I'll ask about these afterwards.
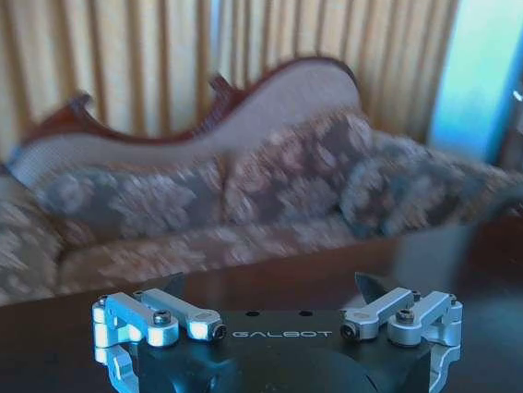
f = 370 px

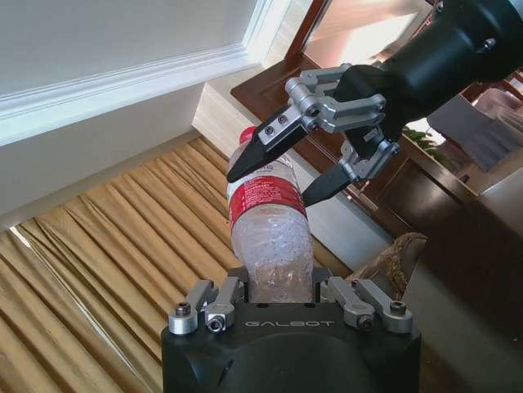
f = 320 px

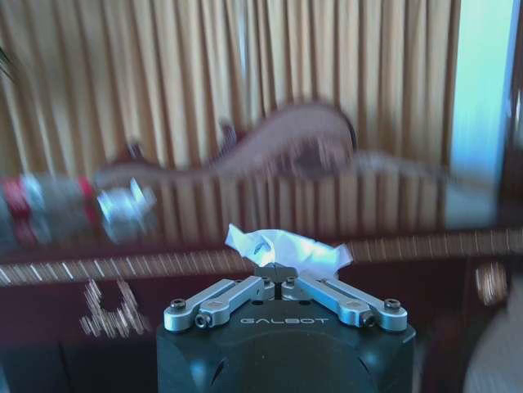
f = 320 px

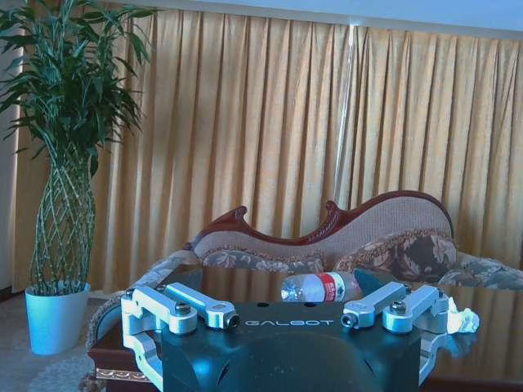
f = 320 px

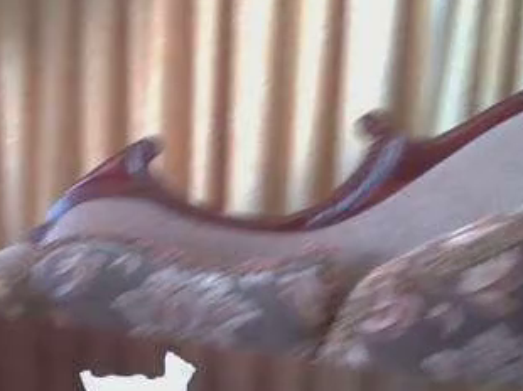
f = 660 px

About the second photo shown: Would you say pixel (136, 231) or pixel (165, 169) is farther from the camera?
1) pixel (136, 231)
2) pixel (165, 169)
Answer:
2)
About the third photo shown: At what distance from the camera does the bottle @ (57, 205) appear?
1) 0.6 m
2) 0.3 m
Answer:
1)
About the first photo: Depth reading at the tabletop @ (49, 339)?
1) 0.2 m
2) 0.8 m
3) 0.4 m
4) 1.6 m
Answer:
3)
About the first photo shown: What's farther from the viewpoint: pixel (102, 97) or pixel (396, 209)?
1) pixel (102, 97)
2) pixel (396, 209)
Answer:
1)
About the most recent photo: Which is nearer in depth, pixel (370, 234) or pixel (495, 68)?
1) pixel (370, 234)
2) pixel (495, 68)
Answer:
1)
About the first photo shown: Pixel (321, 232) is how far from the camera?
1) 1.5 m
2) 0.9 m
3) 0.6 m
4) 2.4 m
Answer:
1)
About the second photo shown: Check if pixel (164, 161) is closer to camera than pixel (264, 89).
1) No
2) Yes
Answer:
1)
